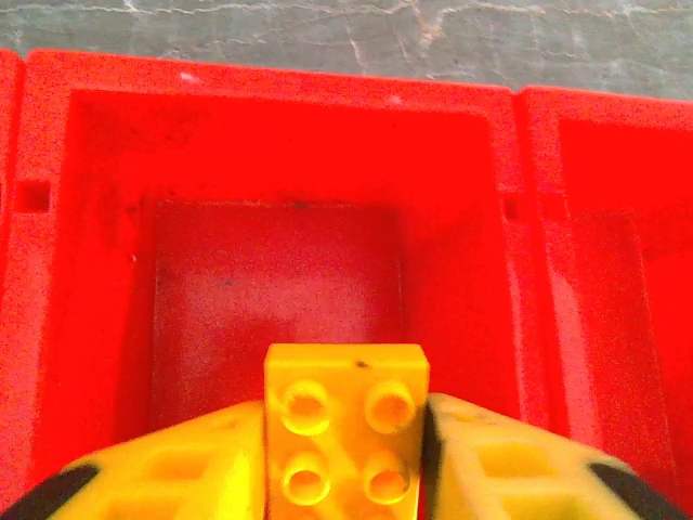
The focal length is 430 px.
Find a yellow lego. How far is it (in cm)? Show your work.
Location: (344, 405)
Edge pixels: (266, 432), (421, 432)
Apparent span = 421 - 266 = 155 px
Real span ≈ 3.0 cm
Distance = focal length · real span / apparent span = 430 · 3.0 / 155 = 8.3 cm
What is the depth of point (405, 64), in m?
0.20
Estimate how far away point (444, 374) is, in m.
0.14
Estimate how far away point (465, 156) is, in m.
0.12
